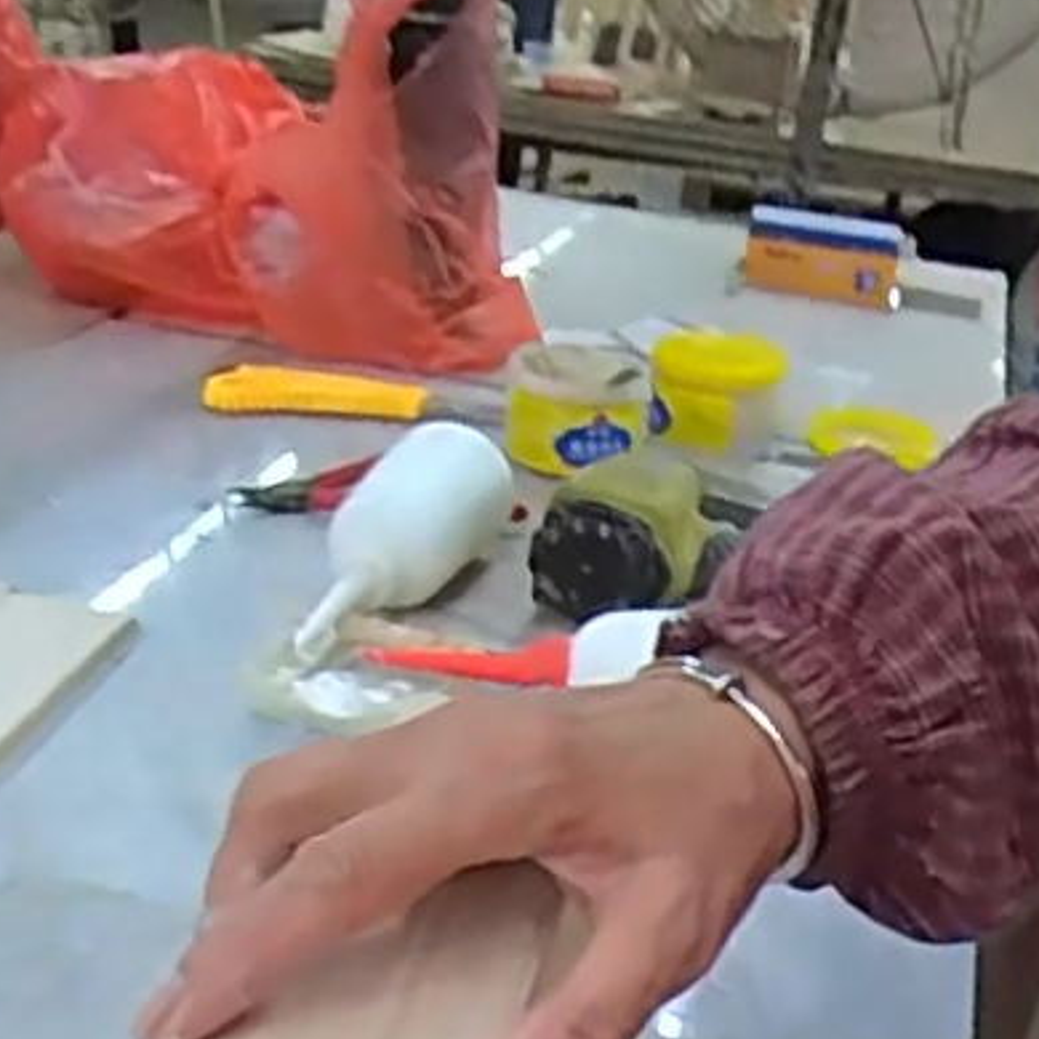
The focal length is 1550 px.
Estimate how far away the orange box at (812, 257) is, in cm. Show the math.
Edges: (745, 245), (900, 269)
Actual span ≈ 13.4 cm
Span in pixels = √((900 − 745)² + (269 − 245)²) = 157 px
Distance = focal length × actual span / span in pixels = 1550 × 13.4 / 157 = 132.3 cm
